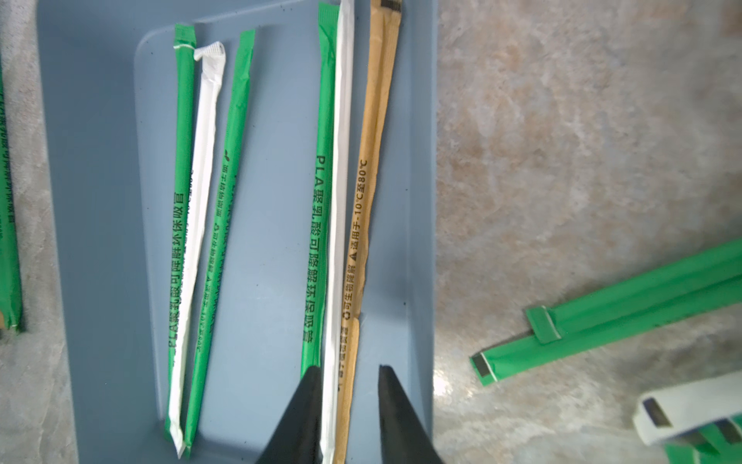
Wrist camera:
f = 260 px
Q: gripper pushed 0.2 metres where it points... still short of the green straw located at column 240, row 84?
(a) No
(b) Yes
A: a
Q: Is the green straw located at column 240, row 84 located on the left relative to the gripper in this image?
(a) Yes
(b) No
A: a
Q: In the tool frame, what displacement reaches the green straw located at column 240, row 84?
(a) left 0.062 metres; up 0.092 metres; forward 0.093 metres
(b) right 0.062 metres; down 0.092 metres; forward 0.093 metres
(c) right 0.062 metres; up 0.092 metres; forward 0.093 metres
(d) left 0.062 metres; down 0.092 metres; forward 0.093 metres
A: a
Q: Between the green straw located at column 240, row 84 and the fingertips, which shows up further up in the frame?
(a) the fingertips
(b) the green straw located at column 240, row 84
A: b
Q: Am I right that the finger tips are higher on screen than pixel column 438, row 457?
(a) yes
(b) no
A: a
